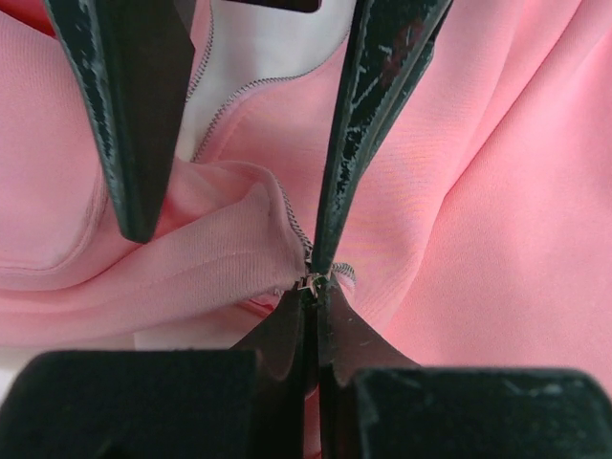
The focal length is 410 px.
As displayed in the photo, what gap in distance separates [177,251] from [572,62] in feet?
0.771

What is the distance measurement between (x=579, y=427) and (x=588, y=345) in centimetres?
20.1

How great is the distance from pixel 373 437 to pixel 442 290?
0.174 m

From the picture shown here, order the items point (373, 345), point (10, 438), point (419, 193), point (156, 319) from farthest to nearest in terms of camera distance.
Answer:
1. point (419, 193)
2. point (156, 319)
3. point (373, 345)
4. point (10, 438)

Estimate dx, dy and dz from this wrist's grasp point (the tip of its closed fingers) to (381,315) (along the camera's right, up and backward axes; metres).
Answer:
(0.029, -0.018, -0.030)

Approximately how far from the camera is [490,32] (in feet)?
0.648

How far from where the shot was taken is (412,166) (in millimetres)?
184

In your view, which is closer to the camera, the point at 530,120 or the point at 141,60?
the point at 141,60

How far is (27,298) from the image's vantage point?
0.157m

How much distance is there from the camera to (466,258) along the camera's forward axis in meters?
0.197

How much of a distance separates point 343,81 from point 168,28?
0.053 m

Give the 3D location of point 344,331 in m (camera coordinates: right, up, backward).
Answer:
(0.009, -0.023, -0.092)

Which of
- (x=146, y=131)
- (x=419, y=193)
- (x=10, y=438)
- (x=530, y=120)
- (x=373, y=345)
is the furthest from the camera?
(x=530, y=120)

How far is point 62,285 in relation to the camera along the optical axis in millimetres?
149

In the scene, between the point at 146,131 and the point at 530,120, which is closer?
the point at 146,131

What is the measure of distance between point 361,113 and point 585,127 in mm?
205

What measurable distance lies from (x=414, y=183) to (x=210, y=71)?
118mm

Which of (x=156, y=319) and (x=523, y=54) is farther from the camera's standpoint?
(x=523, y=54)

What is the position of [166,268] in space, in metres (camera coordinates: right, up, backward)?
(-0.043, -0.012, -0.130)

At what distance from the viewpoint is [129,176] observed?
101mm

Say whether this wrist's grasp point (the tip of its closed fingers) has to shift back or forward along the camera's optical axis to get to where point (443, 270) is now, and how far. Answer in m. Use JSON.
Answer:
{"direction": "forward", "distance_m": 0.046}

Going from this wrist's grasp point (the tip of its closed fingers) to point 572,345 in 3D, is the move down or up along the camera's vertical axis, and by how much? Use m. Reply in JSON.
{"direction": "down", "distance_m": 0.036}

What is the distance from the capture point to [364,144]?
3.54 inches

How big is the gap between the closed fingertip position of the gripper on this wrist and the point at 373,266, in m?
0.044

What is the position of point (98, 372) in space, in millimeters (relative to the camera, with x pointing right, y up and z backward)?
(-17, -12, -35)

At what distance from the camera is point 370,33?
77 millimetres

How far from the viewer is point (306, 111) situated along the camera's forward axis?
0.204 meters
